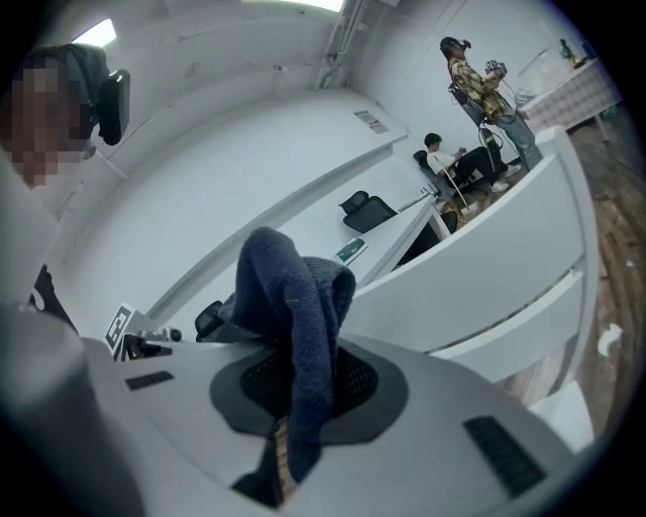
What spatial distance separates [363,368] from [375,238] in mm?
762

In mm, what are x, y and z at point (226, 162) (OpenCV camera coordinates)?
(-903, -947, 1227)

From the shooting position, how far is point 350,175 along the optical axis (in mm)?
1674

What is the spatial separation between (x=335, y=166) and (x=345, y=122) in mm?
923

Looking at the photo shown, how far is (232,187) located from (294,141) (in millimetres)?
846

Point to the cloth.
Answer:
[298, 294]

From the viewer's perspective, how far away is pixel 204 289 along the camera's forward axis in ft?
3.779

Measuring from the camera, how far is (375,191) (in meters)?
1.721

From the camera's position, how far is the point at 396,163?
1.911m

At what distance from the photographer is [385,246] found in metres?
0.523

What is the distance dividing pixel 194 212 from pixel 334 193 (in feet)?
4.539

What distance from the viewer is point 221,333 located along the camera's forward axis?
1034 mm

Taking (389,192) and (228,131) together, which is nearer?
(228,131)

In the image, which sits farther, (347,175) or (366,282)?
(347,175)

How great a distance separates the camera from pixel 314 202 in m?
1.509

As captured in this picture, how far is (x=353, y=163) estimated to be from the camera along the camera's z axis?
1.707m

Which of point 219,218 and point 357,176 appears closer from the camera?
point 219,218

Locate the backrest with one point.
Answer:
(486, 264)

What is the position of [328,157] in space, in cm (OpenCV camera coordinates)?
(10.8, -110.9, 149.6)
